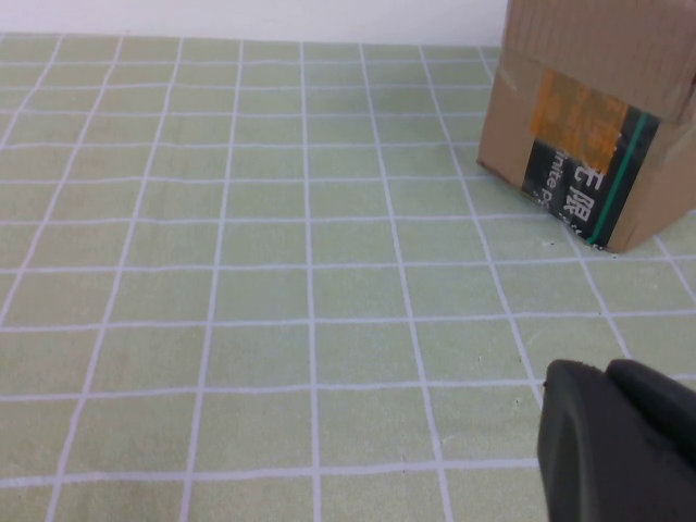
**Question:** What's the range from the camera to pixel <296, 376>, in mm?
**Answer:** 312 millimeters

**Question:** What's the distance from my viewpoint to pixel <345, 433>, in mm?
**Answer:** 288 millimeters

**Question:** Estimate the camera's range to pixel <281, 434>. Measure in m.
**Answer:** 0.29 meters

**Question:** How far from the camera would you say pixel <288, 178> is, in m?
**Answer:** 0.43 meters

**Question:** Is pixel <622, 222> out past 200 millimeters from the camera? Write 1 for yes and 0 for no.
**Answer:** 1

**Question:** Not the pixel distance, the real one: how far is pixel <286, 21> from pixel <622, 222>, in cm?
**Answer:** 35 centimeters

